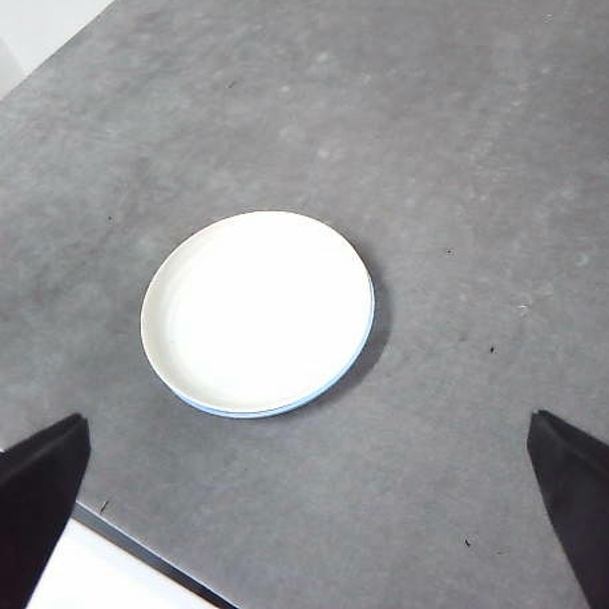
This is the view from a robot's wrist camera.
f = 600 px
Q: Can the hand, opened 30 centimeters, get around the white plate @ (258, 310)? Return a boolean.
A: True
